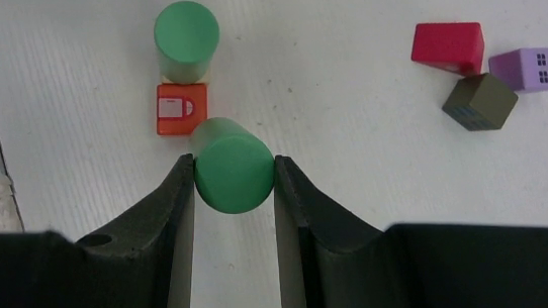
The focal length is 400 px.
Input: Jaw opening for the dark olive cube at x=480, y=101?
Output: About 1.5 inches
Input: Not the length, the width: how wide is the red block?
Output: About 1.8 inches
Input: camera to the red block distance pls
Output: About 10.9 inches
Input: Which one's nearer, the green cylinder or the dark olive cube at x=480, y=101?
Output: The green cylinder
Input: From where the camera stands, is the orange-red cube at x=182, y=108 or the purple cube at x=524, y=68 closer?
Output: The orange-red cube
